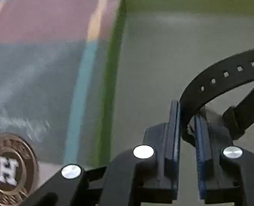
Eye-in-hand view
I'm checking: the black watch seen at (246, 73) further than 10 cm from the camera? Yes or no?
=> No
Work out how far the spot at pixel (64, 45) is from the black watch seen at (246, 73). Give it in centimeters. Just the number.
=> 25.5
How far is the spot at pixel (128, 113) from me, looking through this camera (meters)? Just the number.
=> 0.238
